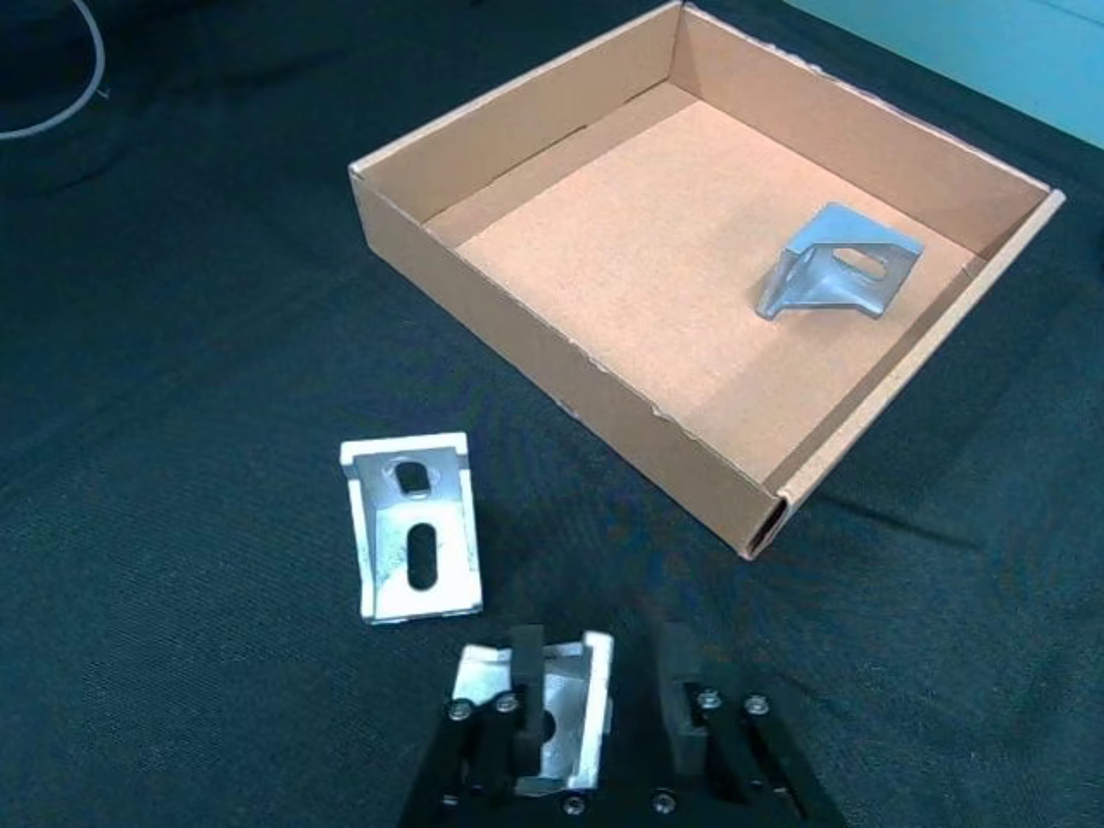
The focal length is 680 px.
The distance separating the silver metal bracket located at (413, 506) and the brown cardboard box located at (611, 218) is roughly 0.163 m.
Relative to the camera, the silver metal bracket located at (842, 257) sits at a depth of 0.298 m.
